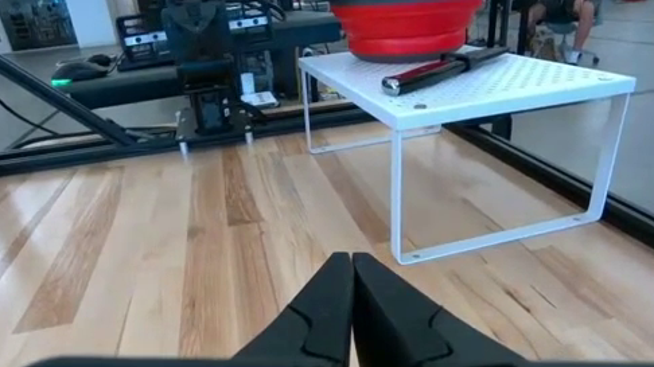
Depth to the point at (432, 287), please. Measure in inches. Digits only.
14

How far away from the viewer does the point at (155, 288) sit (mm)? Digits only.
377

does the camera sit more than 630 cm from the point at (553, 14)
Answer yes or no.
no

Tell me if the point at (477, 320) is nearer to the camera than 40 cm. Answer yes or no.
yes

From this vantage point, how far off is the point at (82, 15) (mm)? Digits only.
4061

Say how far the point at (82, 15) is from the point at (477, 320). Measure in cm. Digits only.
477

